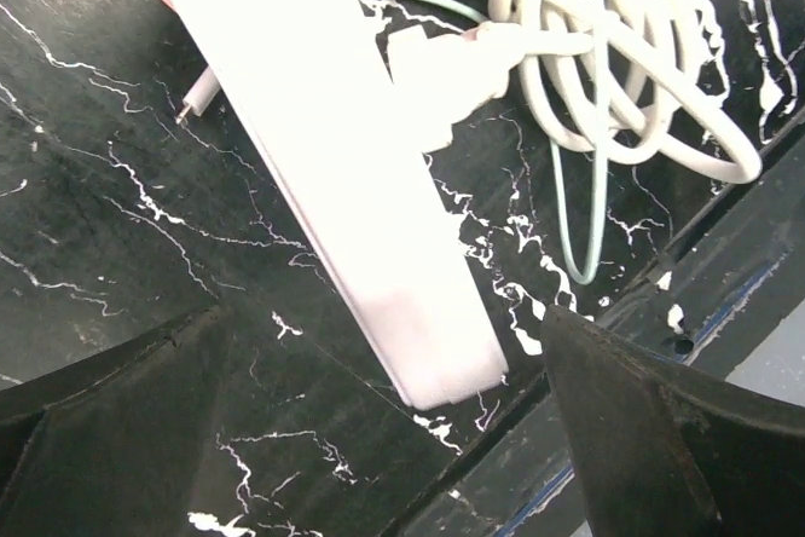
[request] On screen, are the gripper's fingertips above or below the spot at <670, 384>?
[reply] above
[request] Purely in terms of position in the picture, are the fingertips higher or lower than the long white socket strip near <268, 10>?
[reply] lower
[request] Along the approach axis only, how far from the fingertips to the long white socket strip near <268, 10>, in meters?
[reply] 0.007
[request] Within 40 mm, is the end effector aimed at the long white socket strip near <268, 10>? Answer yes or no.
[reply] no
